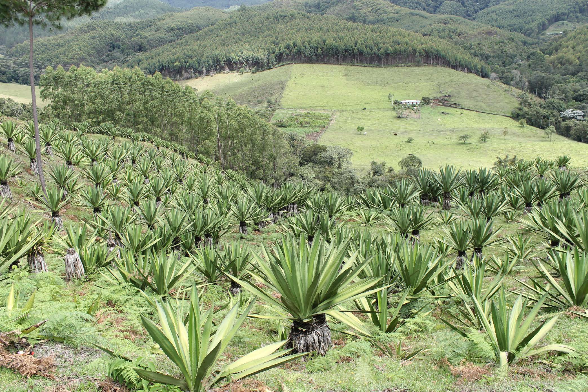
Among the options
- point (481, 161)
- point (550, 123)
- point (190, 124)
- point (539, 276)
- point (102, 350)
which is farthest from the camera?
point (550, 123)

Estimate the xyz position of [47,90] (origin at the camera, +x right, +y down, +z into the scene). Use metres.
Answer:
(-24.10, -10.29, 34.97)

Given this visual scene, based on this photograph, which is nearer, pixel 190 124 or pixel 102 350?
pixel 102 350

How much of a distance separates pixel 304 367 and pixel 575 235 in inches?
293

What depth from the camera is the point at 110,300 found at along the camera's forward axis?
220 inches

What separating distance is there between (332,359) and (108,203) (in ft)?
40.4

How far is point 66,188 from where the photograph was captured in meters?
12.5

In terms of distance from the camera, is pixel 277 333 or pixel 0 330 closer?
pixel 0 330

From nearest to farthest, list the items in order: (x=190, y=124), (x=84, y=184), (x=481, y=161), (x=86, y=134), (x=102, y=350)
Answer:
(x=102, y=350) < (x=84, y=184) < (x=86, y=134) < (x=190, y=124) < (x=481, y=161)

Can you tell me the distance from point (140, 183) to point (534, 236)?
14.7 metres

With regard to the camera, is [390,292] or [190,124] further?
[190,124]

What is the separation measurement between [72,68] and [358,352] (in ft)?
142

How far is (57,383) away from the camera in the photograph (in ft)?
9.15

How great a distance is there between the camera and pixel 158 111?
37.7 metres

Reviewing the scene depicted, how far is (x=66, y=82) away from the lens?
3441 cm

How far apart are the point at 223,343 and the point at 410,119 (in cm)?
7495

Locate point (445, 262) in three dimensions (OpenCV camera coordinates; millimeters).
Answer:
(2751, 1214, 6516)

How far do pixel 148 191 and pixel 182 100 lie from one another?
996 inches

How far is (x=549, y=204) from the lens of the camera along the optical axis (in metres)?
10.8

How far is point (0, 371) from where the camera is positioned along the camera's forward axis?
9.20 ft

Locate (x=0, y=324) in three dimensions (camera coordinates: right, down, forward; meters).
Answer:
(-2.57, 1.13, 3.13)

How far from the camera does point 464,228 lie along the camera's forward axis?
8.81 m

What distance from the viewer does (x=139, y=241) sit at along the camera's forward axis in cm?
807
